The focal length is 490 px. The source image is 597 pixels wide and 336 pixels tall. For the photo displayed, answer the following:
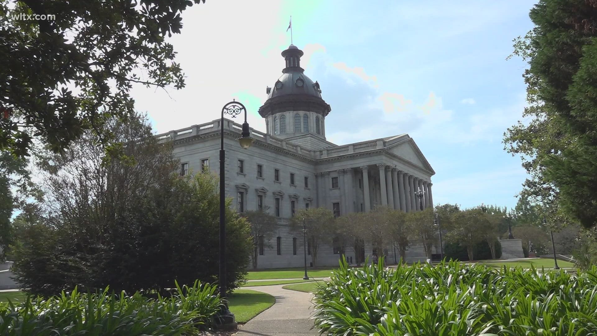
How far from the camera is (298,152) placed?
71562 millimetres

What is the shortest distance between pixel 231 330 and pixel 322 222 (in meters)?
45.9

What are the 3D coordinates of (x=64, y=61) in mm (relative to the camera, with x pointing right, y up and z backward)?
(-4081, 1865, -8508)

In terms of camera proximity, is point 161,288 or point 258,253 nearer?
point 161,288

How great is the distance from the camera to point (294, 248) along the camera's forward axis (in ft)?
221

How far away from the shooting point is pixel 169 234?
2133 centimetres

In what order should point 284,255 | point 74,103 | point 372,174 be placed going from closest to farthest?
point 74,103 < point 284,255 < point 372,174

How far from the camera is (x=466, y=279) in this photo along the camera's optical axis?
39.0 feet

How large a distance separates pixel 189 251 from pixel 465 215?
132 feet

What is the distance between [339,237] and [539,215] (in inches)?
1284

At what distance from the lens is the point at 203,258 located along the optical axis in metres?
21.5

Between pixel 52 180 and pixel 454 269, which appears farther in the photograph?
pixel 52 180

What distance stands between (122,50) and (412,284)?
7.88 meters

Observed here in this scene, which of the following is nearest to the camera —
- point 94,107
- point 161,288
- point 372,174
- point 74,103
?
point 74,103

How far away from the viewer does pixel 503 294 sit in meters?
9.72

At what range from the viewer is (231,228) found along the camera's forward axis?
23.2 m

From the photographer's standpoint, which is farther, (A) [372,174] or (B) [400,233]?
(A) [372,174]

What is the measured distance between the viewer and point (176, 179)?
83.4 feet

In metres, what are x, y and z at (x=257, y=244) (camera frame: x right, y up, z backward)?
(-4.61, -8.59, -54.56)

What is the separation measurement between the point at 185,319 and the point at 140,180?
16.9 m

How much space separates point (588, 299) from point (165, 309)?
25.4ft

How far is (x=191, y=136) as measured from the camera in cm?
5819

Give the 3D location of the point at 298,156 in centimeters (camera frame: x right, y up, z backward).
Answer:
(-2, 174, -7088)
